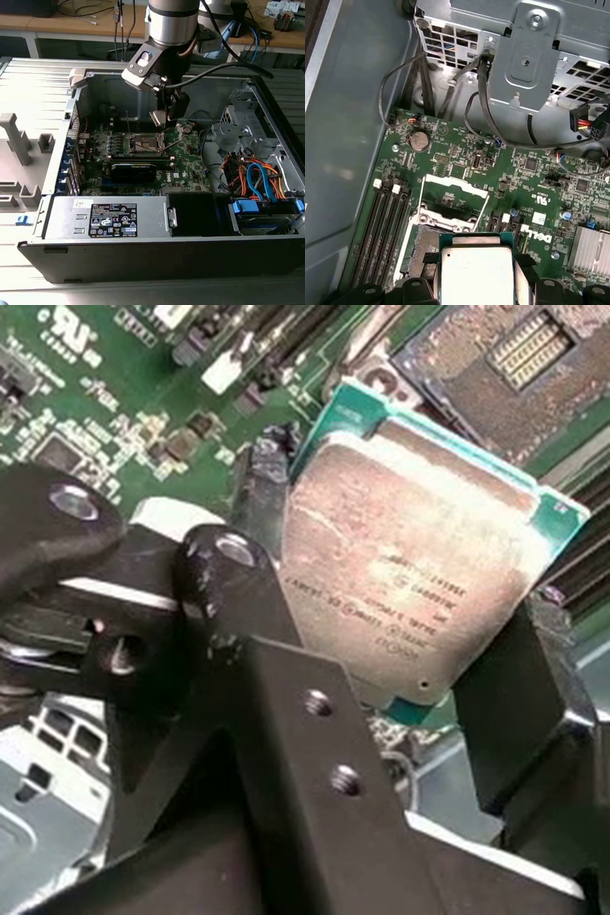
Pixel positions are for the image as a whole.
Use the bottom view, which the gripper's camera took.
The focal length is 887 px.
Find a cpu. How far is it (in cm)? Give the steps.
Location: (423, 560)
Edge pixels: (287, 497), (505, 621)
Size in pixels = √((505 − 287)² + (621 − 497)²) = 251 px
Actual size ≈ 4.2 cm
Distance from the camera = focal length × actual size ÷ size in pixels = 887 × 4.2 ÷ 251 = 14.8 cm
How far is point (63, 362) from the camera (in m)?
0.250
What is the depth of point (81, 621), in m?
0.109
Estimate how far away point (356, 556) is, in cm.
14.6
